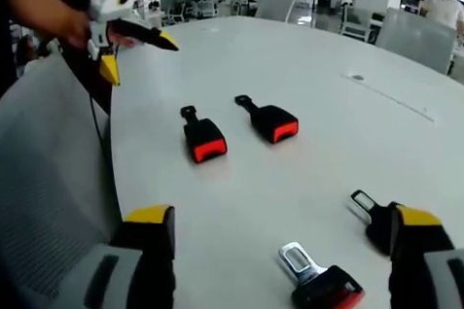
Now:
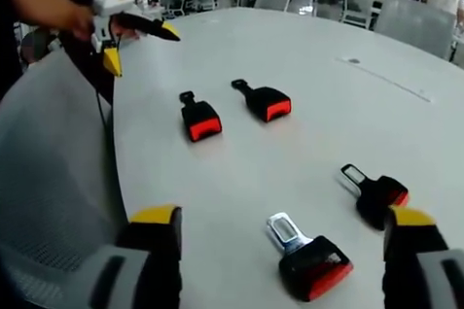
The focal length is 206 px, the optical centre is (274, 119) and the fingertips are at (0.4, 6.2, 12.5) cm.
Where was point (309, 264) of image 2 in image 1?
[324, 294]
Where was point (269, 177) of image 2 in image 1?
[278, 203]
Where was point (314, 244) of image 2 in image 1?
[328, 273]
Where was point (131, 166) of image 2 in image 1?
[129, 180]
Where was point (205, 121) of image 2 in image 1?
[210, 142]
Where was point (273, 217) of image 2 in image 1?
[285, 247]
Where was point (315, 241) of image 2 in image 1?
[329, 270]
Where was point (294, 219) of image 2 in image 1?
[306, 248]
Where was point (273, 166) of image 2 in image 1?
[282, 192]
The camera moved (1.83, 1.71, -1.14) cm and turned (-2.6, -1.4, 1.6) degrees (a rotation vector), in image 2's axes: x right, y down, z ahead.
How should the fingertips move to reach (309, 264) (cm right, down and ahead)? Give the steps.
In image 1: (324, 294)
Lens distortion: too large to triangulate
Depth by eye ≈ 12.7 cm
Right of the camera ≈ 2.7 cm
Down from the camera ≈ 11.2 cm
From the fingertips = (right, down, depth) - fingertips = (2.7, 11.2, 12.7) - (0.4, 6.2, 12.5) = (2.3, 5.0, 0.2) cm
Would closing now pinch that exact spot? no
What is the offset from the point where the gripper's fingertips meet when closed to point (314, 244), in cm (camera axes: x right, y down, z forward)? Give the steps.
In image 1: (328, 273)
Lens distortion: too large to triangulate
Depth by eye ≈ 14.2 cm
Right of the camera ≈ 3.3 cm
Down from the camera ≈ 10.1 cm
From the fingertips = (right, down, depth) - fingertips = (3.3, 10.1, 14.2) - (0.4, 6.2, 12.5) = (2.9, 3.9, 1.7) cm
Would closing now pinch that exact spot? no
